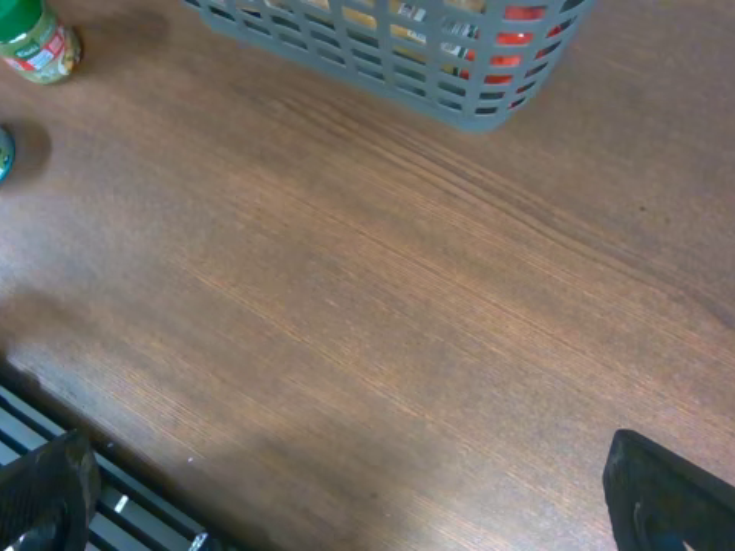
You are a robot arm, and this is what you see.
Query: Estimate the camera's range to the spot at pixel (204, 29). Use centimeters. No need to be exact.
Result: 49 cm.
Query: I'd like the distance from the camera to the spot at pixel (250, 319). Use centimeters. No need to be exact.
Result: 41 cm.
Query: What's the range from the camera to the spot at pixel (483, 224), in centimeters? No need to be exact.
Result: 42 cm.
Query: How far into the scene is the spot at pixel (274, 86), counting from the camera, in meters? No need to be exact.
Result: 0.46 m.
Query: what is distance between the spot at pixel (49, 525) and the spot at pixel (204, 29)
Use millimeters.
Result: 508 mm.
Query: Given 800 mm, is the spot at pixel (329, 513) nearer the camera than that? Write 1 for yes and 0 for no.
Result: 1
